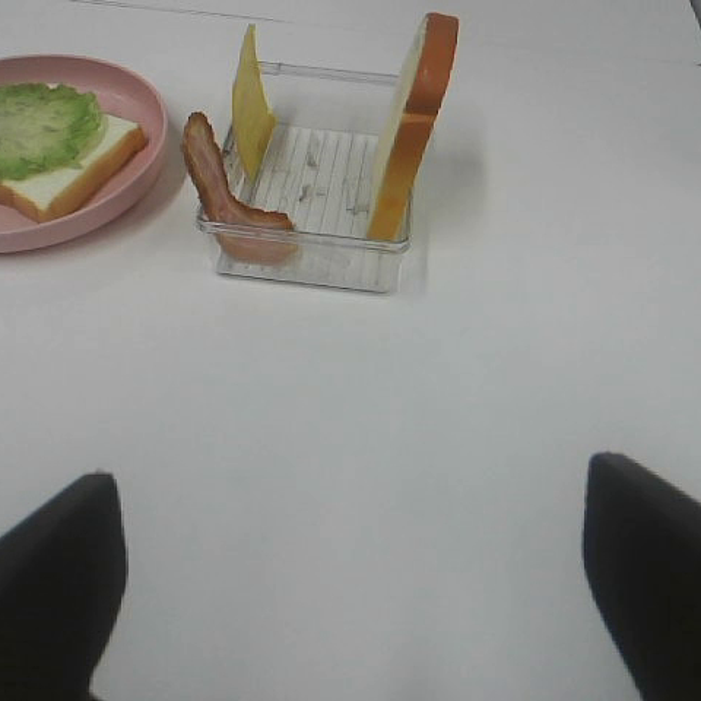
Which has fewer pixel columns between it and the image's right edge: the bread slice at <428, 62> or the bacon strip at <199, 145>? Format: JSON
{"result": "the bread slice"}

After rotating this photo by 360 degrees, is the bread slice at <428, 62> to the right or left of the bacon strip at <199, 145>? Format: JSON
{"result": "right"}

